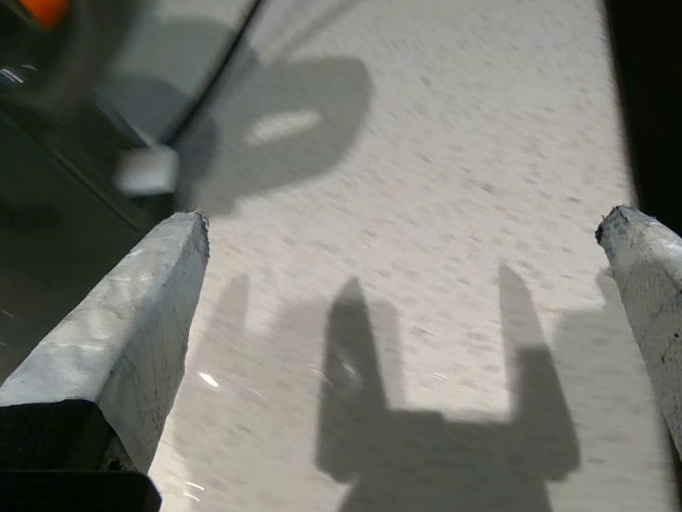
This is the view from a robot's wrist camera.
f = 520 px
### How far from the camera would you say the spot at pixel column 232, row 106 is?
Options: 11.6 inches | 17.6 inches
11.6 inches

### Now determine: the spot at pixel column 433, row 464 or the spot at pixel column 666, row 287, which is farther from the camera?
Options: the spot at pixel column 433, row 464 | the spot at pixel column 666, row 287
the spot at pixel column 433, row 464

### How much farther into the scene does the spot at pixel column 297, row 115 lie than the spot at pixel column 369, row 356?
Options: 3.0 inches | 5.0 inches
3.0 inches

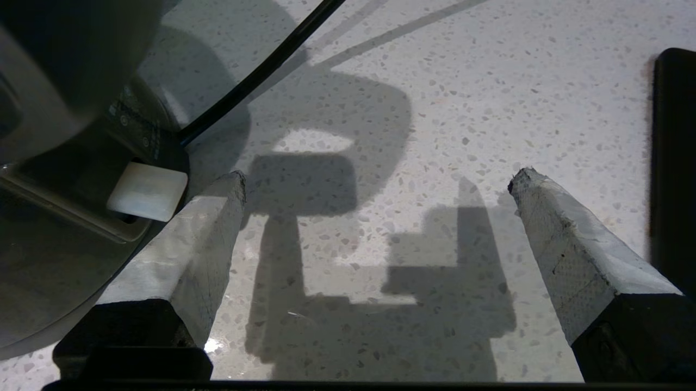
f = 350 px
### How far from the camera would you say the spot at pixel column 225, row 220 is?
Options: 7.7 inches | 4.3 inches
4.3 inches

### Now determine: the spot at pixel column 57, row 206 or the spot at pixel column 408, row 365, which is farther from the camera?
Options: the spot at pixel column 408, row 365 | the spot at pixel column 57, row 206
the spot at pixel column 408, row 365

### How much farther into the scene does the spot at pixel column 648, row 79 lie than the spot at pixel column 450, row 354?
Options: 2.2 inches | 4.8 inches
2.2 inches

